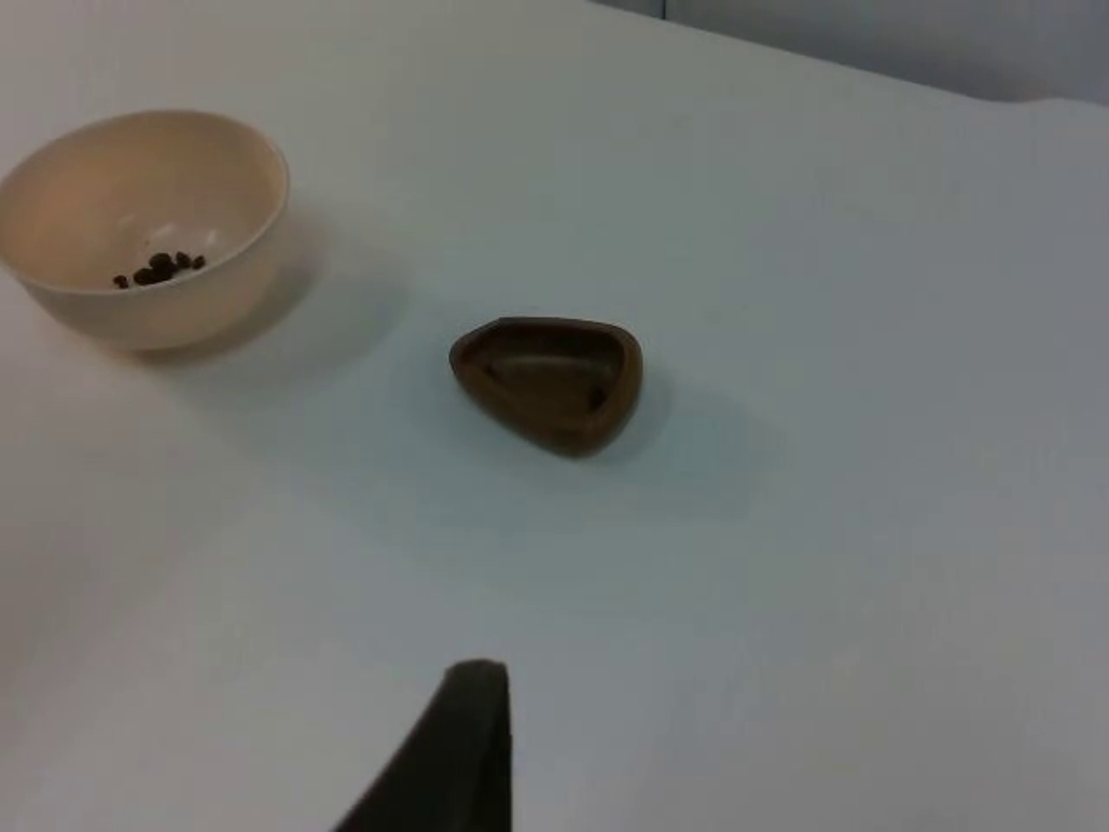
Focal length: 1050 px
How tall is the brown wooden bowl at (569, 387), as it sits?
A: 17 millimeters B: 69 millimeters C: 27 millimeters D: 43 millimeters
C
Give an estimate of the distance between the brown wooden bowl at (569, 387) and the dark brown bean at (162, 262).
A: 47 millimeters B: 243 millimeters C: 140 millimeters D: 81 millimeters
B
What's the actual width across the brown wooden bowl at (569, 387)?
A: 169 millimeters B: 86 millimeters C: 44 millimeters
B
